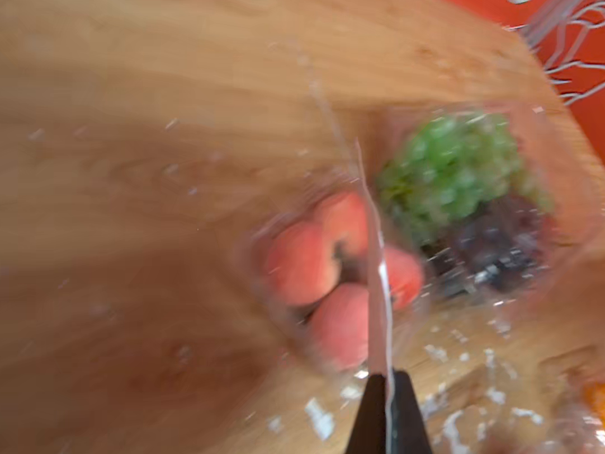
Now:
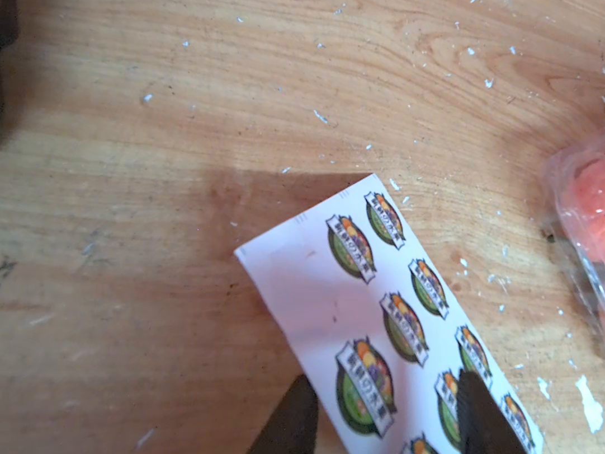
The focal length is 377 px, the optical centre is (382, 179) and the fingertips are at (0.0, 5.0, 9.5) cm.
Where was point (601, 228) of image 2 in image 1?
[284, 281]
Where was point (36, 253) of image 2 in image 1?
out of view
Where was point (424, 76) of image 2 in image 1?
[121, 203]
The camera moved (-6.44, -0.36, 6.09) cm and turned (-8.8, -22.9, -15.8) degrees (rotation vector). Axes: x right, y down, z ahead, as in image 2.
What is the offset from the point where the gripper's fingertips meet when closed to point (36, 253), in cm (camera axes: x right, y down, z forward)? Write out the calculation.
In image 1: out of view, so can't triangulate
Estimated depth: about 11.0 cm
Right of the camera: about -10.1 cm
Down from the camera: about 2.0 cm
From the fingertips = (right, down, depth) - fingertips = (-10.1, 2.0, 11.0) - (0.0, 5.0, 9.5) = (-10.1, -3.0, 1.5) cm
Between the fingers? no
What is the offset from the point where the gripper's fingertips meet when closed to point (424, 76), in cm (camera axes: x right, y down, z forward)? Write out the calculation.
In image 1: (121, 203)
Lens distortion: small
Corrected for the turn = (121, 203) rotated by (8.8, 22.9, 15.8) degrees = (310, 103)
Parallax in x = 310 - 424 = -114 px
Pixels from centre = 310 - 382 = -72 px
Depth = (focal length * move right - pixels from centre * move ahead) / parallax = (377 * (-6.44) - (-72) * 6.09) / (-114) = (-2427.88 - (-438.48)) / (-114) = -1989.4 / (-114) = 17.5 cm
Right of the camera: about 2.0 cm
Down from the camera: about -4.5 cm
From the fingertips = (right, down, depth) - fingertips = (2.0, -4.5, 17.5) - (0.0, 5.0, 9.5) = (2.0, -9.5, 8.0) cm
Between the fingers? no
